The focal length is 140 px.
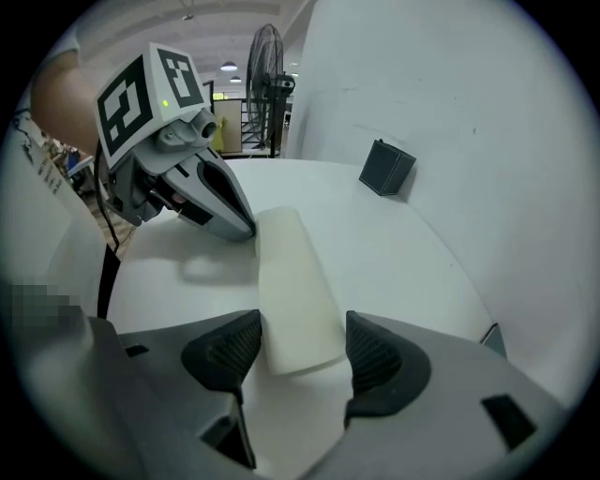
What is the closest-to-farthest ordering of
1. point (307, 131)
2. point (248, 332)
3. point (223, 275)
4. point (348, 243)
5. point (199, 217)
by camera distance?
point (248, 332) → point (199, 217) → point (223, 275) → point (348, 243) → point (307, 131)

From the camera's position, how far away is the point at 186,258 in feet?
0.483

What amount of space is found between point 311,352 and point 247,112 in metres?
3.355

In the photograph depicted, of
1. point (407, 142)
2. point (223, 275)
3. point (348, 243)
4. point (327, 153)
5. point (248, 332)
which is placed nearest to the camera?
point (248, 332)

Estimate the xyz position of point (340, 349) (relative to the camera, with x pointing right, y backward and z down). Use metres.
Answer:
(0.034, -0.106, 0.096)

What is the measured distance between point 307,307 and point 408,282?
0.166 metres

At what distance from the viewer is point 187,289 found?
0.125 meters

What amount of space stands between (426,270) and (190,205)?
33.6 cm

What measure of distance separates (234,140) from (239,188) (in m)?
2.622

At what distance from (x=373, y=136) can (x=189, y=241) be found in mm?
612

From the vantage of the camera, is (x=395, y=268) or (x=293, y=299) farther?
(x=395, y=268)

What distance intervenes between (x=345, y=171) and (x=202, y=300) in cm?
47.3

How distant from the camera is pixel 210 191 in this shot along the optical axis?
114mm

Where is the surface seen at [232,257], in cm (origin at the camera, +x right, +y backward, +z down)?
(-8.4, -16.1, 2.0)

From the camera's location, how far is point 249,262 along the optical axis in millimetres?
161

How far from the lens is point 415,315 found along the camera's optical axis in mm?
144

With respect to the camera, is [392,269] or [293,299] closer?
[293,299]

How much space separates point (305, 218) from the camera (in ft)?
0.750

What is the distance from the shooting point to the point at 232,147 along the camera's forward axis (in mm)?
2025

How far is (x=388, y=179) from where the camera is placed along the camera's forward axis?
30.5 centimetres

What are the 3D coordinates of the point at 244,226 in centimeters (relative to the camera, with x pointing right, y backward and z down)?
(-6.2, -14.7, -1.5)

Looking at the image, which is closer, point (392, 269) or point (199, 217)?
point (199, 217)

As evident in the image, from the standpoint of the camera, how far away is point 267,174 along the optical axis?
1.021 ft
